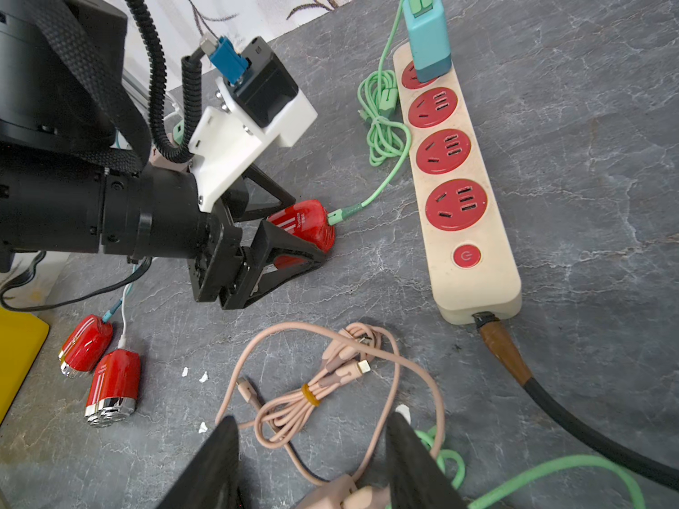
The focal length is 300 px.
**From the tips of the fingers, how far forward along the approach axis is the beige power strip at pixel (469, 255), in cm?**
10.4 centimeters

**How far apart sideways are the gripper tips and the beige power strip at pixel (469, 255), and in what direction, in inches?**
right: 3.8 inches

